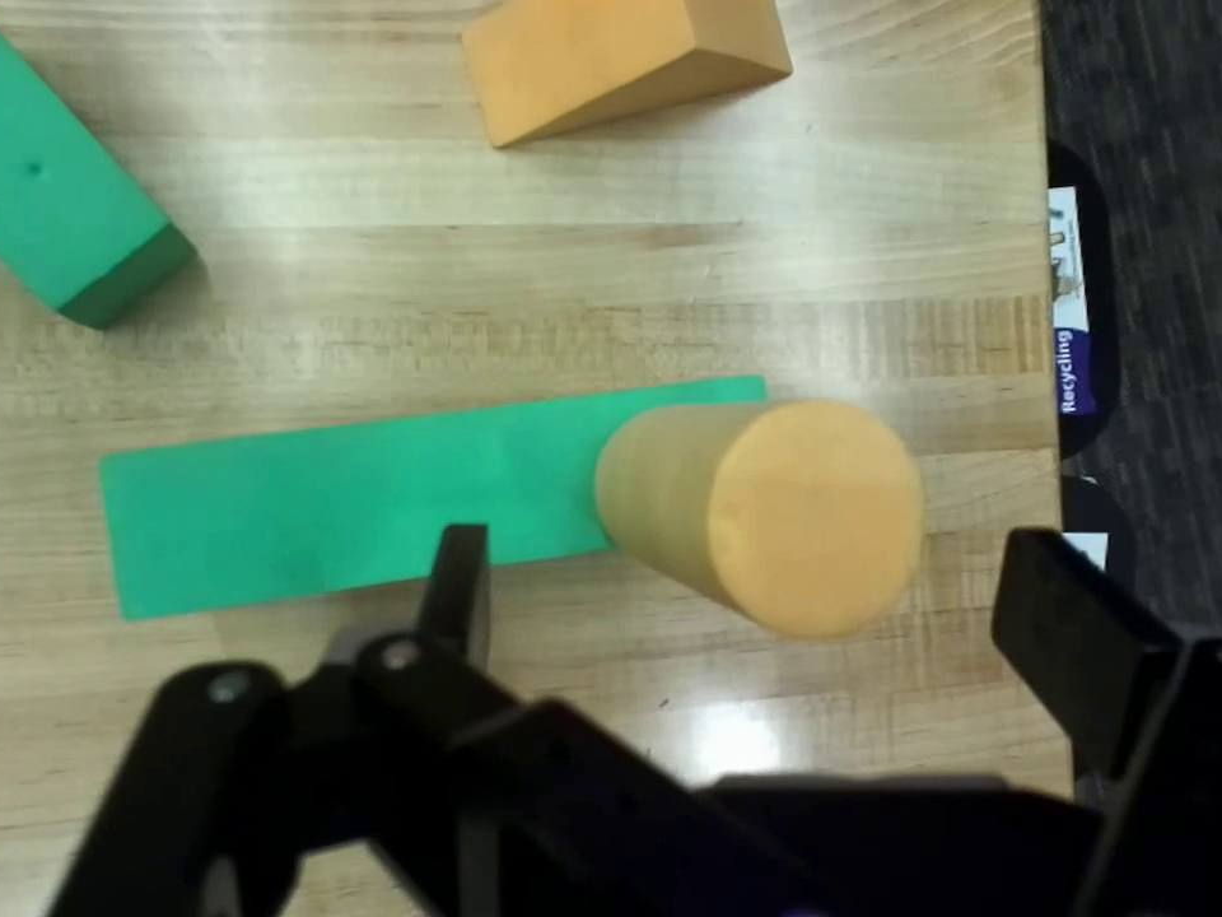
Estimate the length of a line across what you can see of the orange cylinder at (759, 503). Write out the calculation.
Actual span ≈ 3.4 cm
Endpoints: (759, 403), (759, 625)
Apparent span = 625 − 403 = 222 px
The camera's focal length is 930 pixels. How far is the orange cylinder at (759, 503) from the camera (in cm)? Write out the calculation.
Distance from the camera = focal length × actual span ÷ apparent span = 930 × 3.4 ÷ 222 = 14.2 cm
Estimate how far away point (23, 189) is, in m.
0.231
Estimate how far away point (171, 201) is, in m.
0.272
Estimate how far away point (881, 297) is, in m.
0.312
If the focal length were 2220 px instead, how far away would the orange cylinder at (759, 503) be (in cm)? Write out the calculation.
Distance from the camera = focal length × actual span ÷ apparent span = 2220 × 3.4 ÷ 222 = 34.0 cm
